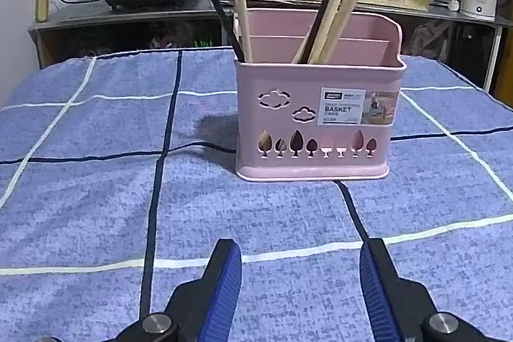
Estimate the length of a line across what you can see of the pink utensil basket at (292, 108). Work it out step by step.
True size ≈ 13.8 cm
Opposite edges: (237, 95), (398, 95)
Size in pixels = 398 − 237 = 161 px
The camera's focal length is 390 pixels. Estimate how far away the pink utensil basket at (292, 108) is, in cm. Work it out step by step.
Distance = focal length × true size / size in pixels = 390 × 13.8 / 161 = 33.4 cm
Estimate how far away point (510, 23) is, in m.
1.31
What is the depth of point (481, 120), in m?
0.50
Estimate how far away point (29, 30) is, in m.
1.04
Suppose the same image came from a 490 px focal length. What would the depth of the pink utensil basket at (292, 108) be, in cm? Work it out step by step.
Distance = focal length × true size / size in pixels = 490 × 13.8 / 161 = 42.0 cm
